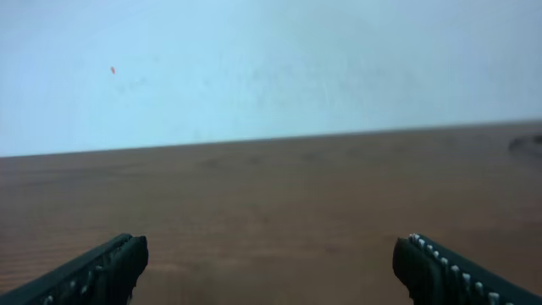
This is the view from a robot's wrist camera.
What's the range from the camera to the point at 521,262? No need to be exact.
32cm
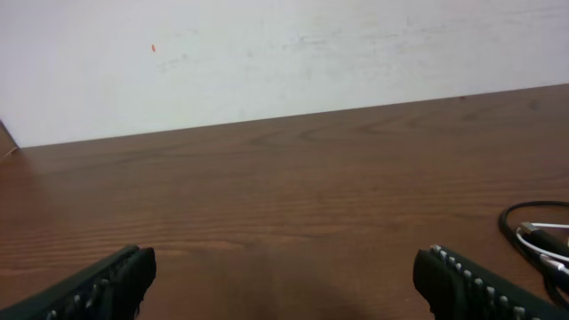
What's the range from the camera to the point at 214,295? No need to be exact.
27cm
